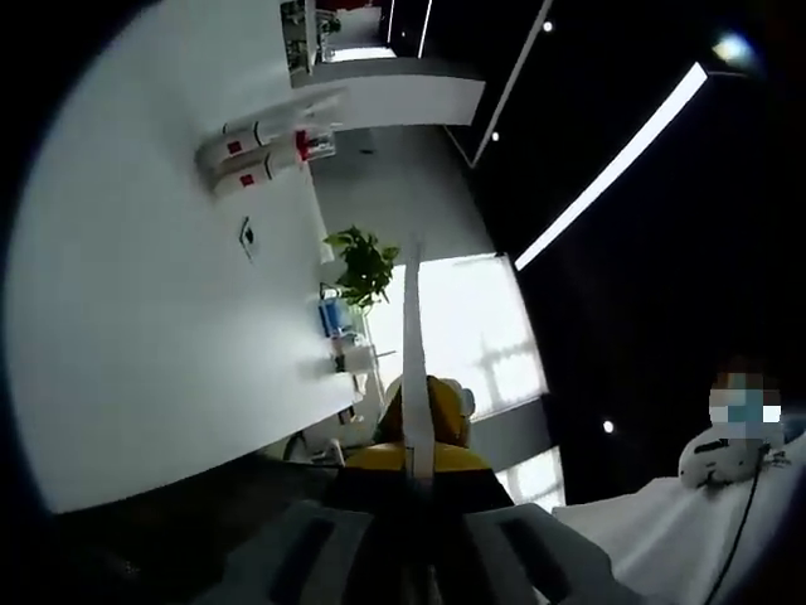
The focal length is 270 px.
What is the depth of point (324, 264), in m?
1.153
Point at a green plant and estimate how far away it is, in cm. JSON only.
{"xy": [365, 280], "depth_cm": 118.5}
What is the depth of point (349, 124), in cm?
223.2
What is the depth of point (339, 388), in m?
0.996
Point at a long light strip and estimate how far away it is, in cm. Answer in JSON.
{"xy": [606, 182], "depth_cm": 127.4}
